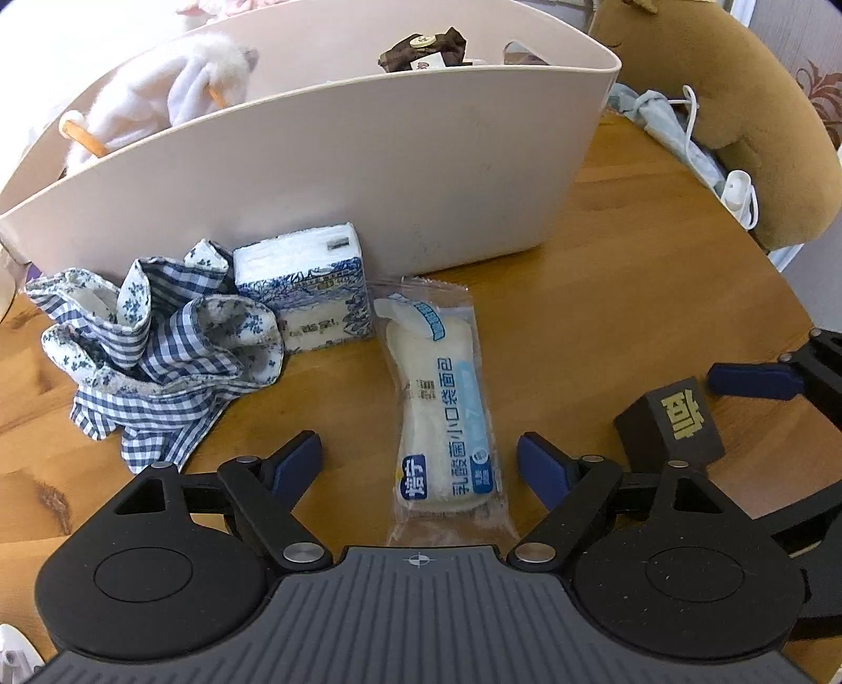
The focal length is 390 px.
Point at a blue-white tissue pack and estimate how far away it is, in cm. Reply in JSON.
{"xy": [308, 276], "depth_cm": 12.7}
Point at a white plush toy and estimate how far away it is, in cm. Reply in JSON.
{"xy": [191, 77], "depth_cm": 11.5}
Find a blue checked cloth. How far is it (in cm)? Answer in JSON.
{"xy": [156, 352], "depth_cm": 11.2}
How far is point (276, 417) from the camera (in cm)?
16.3
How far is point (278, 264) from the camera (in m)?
0.13
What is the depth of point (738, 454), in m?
0.15
